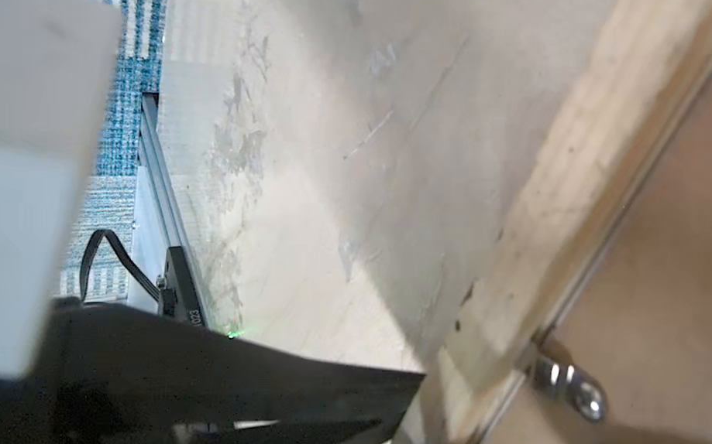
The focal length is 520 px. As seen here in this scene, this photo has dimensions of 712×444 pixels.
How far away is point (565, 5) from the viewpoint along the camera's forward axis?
104mm

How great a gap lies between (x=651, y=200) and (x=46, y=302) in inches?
3.17

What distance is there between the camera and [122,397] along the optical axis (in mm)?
111

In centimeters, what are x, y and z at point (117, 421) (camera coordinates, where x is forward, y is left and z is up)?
(11.4, 4.4, -3.5)

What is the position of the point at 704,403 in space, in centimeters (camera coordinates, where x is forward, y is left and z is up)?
(7.3, -5.4, -2.6)

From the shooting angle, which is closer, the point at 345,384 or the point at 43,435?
the point at 43,435

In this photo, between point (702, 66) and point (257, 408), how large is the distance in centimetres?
10.5

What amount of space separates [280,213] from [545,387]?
182mm

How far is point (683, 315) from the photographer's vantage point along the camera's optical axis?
0.075 meters

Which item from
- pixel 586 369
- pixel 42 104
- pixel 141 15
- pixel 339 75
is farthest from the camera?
pixel 141 15

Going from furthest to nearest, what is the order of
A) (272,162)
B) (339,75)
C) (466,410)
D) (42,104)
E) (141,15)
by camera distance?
(141,15)
(272,162)
(339,75)
(466,410)
(42,104)

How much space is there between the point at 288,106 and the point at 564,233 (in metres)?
0.182

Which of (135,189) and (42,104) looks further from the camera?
(135,189)

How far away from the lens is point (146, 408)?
11.3 cm

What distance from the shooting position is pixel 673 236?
76 mm

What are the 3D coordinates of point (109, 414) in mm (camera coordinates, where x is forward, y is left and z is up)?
(113, 45, -34)

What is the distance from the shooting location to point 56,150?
1.93 inches

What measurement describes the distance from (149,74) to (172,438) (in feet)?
1.839

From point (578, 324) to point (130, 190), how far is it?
67.5cm

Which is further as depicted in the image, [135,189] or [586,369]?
[135,189]

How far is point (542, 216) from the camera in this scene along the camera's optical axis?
9.2 cm

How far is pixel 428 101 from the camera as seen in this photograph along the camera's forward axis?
15.2 cm

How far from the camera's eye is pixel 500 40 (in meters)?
0.123
